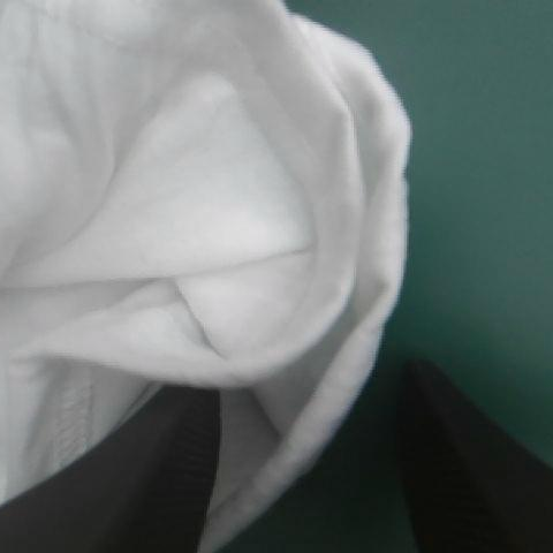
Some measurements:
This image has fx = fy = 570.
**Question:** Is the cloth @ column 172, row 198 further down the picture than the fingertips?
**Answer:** no

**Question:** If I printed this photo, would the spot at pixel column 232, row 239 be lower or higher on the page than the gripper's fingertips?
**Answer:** higher

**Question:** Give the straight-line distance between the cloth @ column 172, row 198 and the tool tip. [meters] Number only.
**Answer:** 0.051

